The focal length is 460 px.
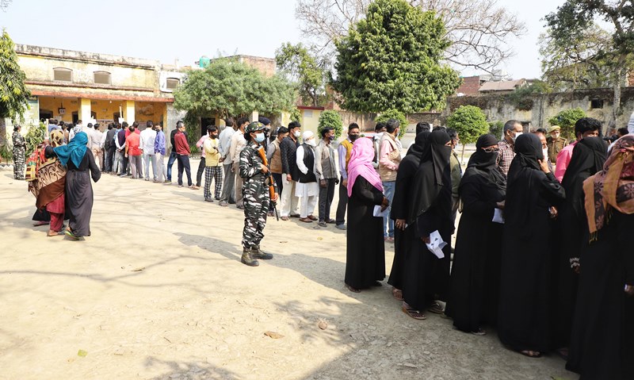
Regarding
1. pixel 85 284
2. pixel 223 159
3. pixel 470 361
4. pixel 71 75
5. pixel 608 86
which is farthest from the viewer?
pixel 608 86

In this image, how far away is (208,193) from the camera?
1081 cm

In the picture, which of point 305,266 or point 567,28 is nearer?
point 305,266

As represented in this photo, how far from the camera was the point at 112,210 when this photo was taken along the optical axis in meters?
9.38

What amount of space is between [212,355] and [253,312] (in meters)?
0.83

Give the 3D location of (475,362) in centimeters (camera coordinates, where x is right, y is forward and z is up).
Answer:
(128, 371, -140)

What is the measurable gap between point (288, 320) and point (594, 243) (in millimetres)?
2657

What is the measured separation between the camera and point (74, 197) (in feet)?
22.5

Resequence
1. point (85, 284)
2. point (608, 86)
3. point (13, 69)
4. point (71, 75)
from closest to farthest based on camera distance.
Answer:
point (85, 284)
point (13, 69)
point (71, 75)
point (608, 86)

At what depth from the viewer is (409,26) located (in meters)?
24.9

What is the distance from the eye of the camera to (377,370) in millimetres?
3568

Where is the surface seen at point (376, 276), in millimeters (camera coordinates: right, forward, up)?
(693, 5320, -1001)

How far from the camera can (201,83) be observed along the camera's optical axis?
2600cm

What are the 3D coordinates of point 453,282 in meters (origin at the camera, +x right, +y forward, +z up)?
(1.28, 4.29, -0.86)

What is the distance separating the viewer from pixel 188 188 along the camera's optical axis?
12914 mm

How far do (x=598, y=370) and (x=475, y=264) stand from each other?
127 centimetres

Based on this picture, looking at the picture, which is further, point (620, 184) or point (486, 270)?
point (486, 270)

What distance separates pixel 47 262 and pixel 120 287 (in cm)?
156

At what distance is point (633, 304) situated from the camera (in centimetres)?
309

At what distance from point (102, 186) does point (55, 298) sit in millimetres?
8575

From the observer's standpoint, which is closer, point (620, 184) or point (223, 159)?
point (620, 184)

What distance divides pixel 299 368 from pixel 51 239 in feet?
17.5

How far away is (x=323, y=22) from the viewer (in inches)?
1277
